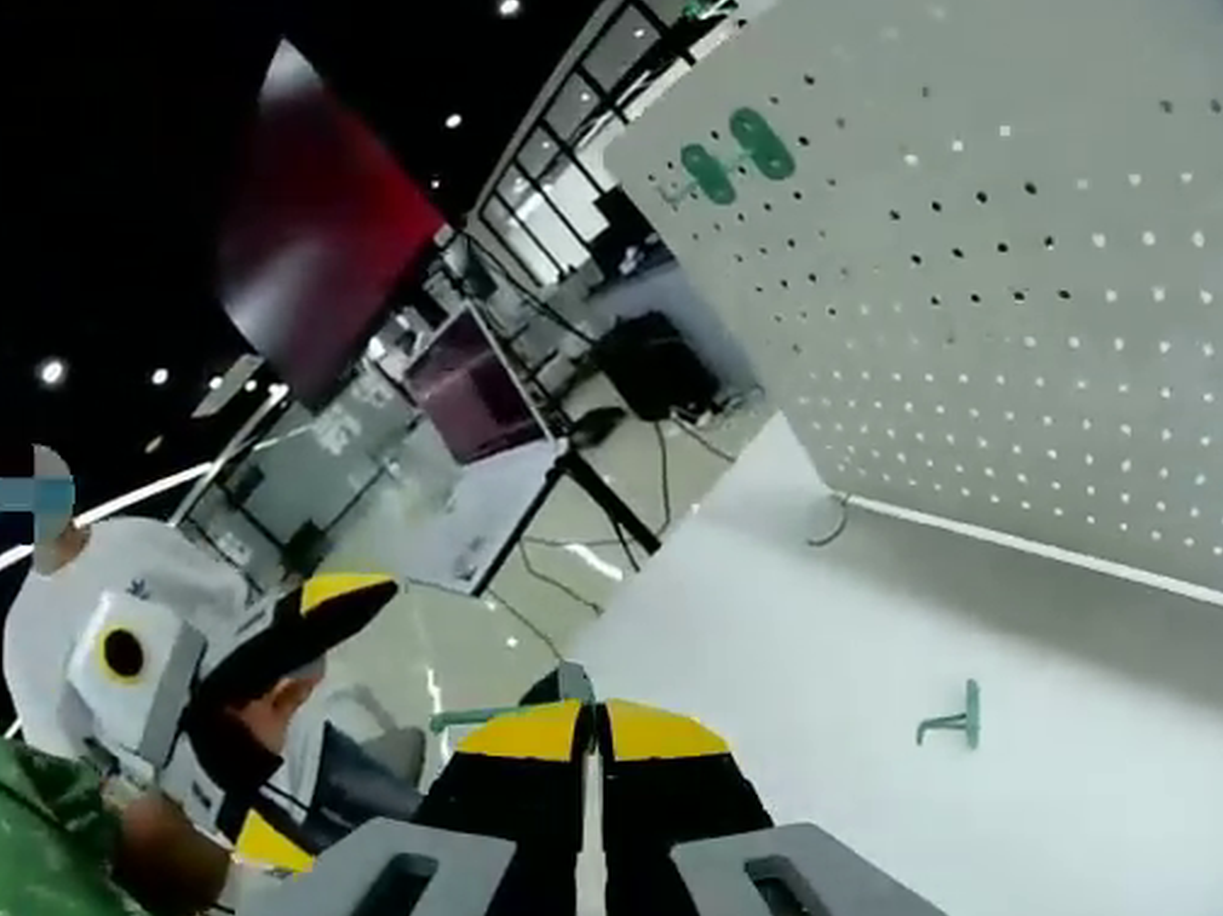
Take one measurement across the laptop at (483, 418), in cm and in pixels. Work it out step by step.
Real size ≈ 35.8 cm
Edges: (482, 590), (485, 323)
Size in the image = √((485 - 482)² + (590 - 323)²) = 267 px
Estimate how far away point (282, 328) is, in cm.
74.6
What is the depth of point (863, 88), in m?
0.153
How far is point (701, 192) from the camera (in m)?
0.289
